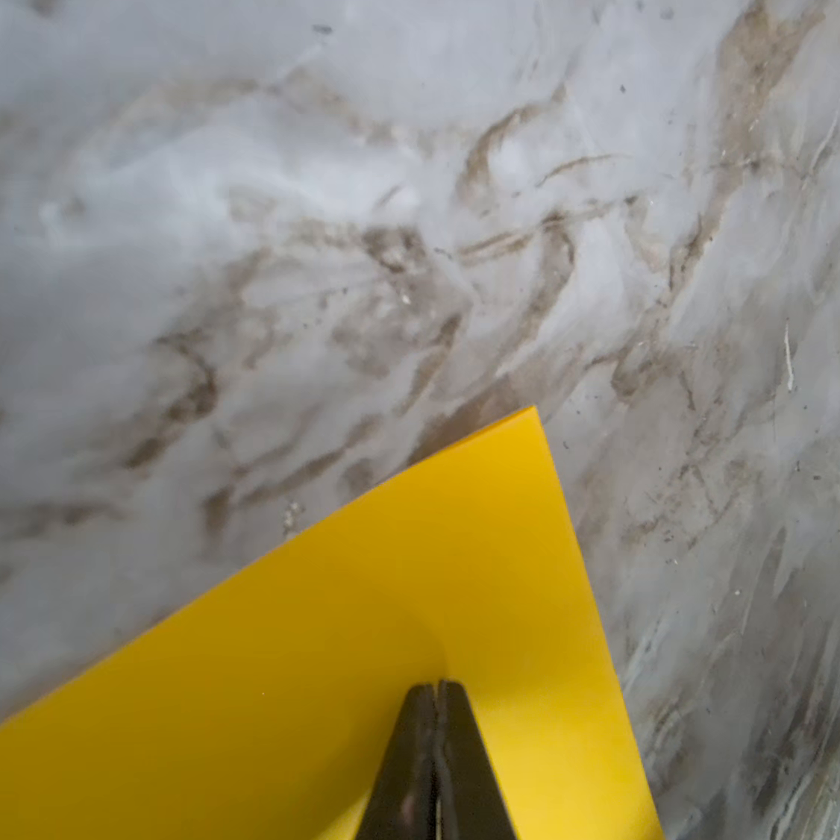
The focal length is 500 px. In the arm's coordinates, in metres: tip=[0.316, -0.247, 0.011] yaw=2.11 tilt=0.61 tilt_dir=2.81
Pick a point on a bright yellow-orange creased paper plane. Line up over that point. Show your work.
Bright yellow-orange creased paper plane: pixel (212, 744)
Where the gripper would land: (421, 711)
Offset right in the image ≈ -0.036 m
Offset up in the image ≈ 0.006 m (measured parallel to the ground, though from here the point appears below the landing spot)
Image right, in the arm's axes = (cos(yaw), sin(yaw)) = (cos(2.11), sin(2.11)) = (-0.513, 0.858)
Image up, in the arm's axes = (-sin(yaw), cos(yaw)) = (-0.858, -0.513)
Move = offset right × image right + offset up × image up = -0.036 × (-0.513, 0.858) + 0.006 × (-0.858, -0.513) = (0.013, -0.034) m
Target = tip + move = (0.316, -0.247) + (0.013, -0.034) = (0.329, -0.281) m
Distance to move = √(0.013² + (-0.034)²) = 0.036 m
Lined up before moving (within 0.02 m)? 0.036 ≥ 0.02, so no
